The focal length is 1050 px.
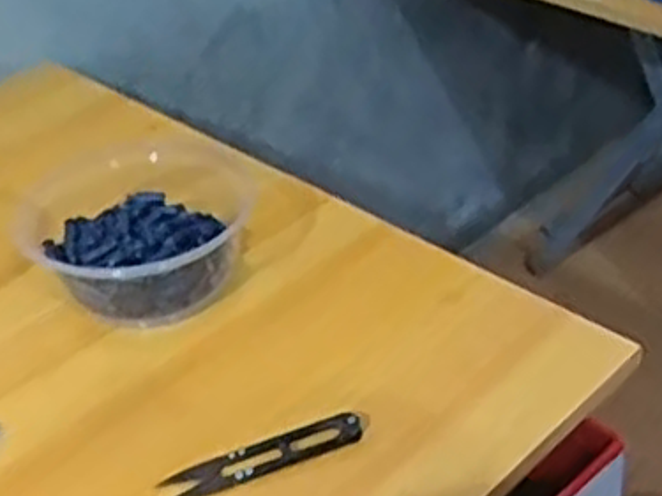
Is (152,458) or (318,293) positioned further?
(318,293)

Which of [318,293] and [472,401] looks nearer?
[472,401]

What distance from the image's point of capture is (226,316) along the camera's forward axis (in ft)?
2.004

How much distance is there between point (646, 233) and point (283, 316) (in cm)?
75.5

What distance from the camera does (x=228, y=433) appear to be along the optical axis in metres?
0.538

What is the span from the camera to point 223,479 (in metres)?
0.517

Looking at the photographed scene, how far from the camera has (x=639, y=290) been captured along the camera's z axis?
114.3 cm

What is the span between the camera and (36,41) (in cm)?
85.9

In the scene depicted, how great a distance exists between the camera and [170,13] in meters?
0.935

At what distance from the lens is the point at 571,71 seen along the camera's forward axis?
121.3 centimetres

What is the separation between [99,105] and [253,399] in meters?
0.336

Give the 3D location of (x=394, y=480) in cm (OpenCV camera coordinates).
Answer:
(3.1, 11.3, 50.5)

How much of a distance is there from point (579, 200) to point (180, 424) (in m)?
1.021

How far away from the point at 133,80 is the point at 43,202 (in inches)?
10.09

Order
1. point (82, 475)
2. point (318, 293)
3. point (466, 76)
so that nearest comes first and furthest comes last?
point (82, 475) < point (318, 293) < point (466, 76)

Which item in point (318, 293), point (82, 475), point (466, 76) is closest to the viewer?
point (82, 475)

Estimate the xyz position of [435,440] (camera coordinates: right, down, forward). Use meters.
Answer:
(0.051, 0.095, 0.515)

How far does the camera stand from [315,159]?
1.087 meters

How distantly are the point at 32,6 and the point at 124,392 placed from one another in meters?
0.401

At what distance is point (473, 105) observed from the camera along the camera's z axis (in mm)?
1186

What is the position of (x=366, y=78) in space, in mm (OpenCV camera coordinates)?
(38, -175, 1110)

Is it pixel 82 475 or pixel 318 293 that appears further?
pixel 318 293

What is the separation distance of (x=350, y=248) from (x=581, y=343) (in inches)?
6.35
